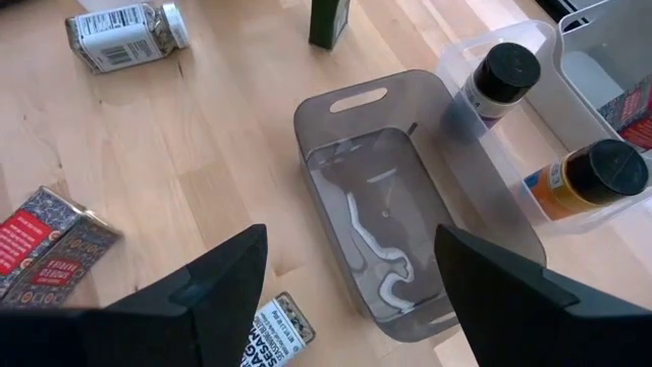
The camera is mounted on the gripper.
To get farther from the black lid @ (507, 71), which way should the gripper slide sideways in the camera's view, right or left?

left

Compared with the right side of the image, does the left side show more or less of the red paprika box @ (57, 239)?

more

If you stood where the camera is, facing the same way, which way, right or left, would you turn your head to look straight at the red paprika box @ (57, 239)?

left

